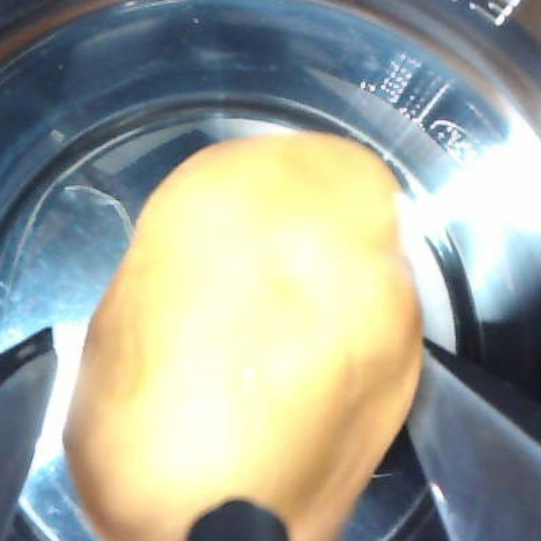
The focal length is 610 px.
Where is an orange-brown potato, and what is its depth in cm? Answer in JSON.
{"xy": [252, 322], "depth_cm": 9.4}
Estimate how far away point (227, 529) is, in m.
0.076
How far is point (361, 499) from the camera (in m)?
0.162
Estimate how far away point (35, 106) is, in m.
0.158
